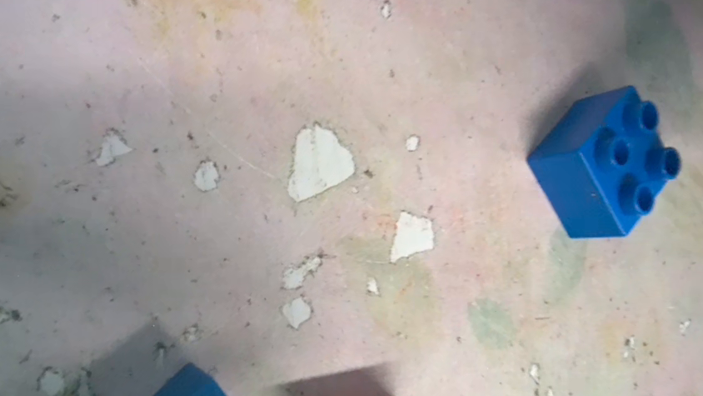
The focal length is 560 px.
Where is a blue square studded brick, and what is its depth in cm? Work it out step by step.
Location: (605, 167)
Endpoints: (574, 103), (639, 219)
Size in pixels = √((639 - 574)² + (219 - 103)²) = 133 px
Actual size ≈ 3.9 cm
Distance from the camera = focal length × actual size / size in pixels = 560 × 3.9 / 133 = 16.4 cm
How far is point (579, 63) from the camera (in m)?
0.19
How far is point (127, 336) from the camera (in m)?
0.13
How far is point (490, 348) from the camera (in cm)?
17.2
